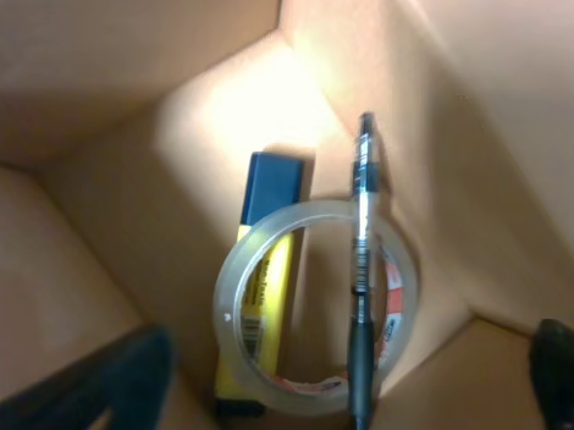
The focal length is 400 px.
In the frame, are the jaws right or left of the tape roll at (297, 398)?
(A) left
(B) right
(B) right

Is the pen at (363, 340) situated farther than 6 centimetres from the tips of the gripper's fingers, straight-line?
(A) No
(B) Yes
(B) Yes

